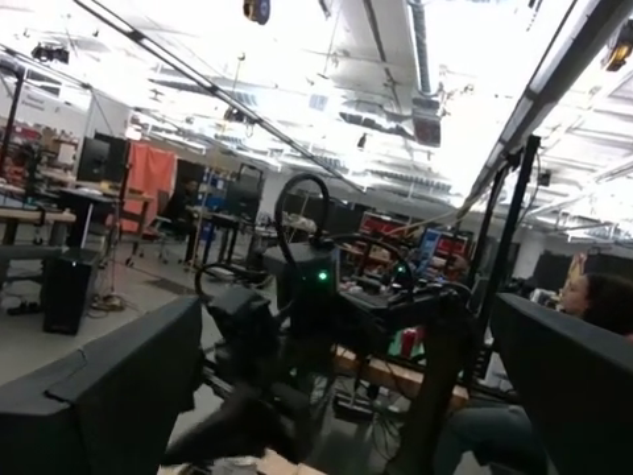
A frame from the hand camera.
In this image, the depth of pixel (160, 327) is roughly 0.08 m.
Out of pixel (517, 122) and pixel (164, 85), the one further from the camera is pixel (164, 85).
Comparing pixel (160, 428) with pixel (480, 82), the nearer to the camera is pixel (160, 428).
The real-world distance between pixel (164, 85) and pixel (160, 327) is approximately 6.01 m.
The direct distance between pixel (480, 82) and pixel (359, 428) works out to 3.30 m.
